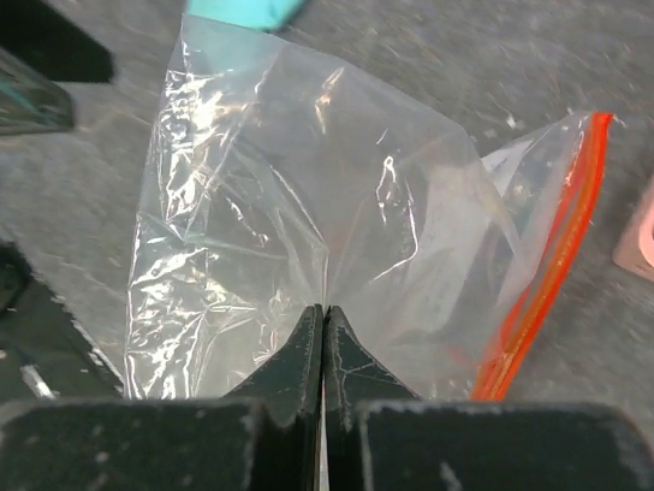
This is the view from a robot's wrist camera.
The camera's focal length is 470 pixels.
Query: Less than 70 cm from the camera: is that where the spot at 576,335 is? (yes/no)
Result: yes
Query: Depth order question: does the spot at 574,63 come after the spot at 91,28 going away from the camera? (yes/no)
Result: no
Query: depth from camera for the spot at 66,191
Answer in a sentence.
Result: The spot at 66,191 appears at a camera distance of 46.2 cm.
Query: Do you think the spot at 611,299 or the spot at 123,95 is closer to the camera? Answer in a sentence.
Result: In the depth comparison of the spot at 611,299 and the spot at 123,95, the closer one is the spot at 611,299.
Query: What is the direct line distance between the spot at 576,335 and the spot at 66,191? Answer in a sentence.
Result: The spot at 576,335 and the spot at 66,191 sit about 46.7 cm from each other.
Query: Does the spot at 565,366 sit beyond the 50 cm mark from the camera? (yes/no)
Result: no
